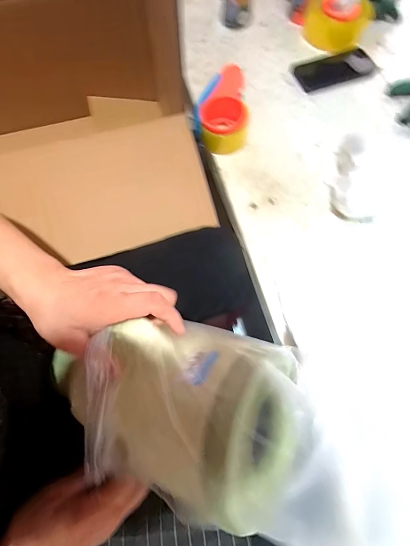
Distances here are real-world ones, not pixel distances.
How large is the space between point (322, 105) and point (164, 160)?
0.34m

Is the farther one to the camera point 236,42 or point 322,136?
point 236,42

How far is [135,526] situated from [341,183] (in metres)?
0.53

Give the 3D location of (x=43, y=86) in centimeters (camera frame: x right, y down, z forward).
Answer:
(-47.1, -54.4, 85.7)

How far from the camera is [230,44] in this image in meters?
0.68

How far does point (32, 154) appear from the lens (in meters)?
0.51

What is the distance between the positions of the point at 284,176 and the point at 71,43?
27.12 inches

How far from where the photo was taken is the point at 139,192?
1.959ft

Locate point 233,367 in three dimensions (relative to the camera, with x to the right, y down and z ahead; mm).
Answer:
(22, 72, 224)

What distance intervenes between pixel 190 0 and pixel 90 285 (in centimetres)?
79.7

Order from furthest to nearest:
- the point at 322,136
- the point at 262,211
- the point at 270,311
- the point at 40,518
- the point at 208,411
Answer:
the point at 322,136 → the point at 262,211 → the point at 270,311 → the point at 40,518 → the point at 208,411

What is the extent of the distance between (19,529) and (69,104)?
1027 mm

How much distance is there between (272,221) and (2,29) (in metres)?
0.80

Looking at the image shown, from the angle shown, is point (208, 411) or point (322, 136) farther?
point (322, 136)

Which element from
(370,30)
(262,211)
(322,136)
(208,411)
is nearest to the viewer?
(208,411)

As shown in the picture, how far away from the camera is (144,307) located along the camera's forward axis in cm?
25.7

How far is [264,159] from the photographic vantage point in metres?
0.54

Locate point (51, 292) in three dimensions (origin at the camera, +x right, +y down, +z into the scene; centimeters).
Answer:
(-14.1, 1.8, 27.2)

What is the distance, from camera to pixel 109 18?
728 mm

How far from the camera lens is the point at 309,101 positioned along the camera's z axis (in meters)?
0.60

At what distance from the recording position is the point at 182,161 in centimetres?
55.7

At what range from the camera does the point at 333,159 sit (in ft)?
1.76

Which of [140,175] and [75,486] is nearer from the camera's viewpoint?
[75,486]
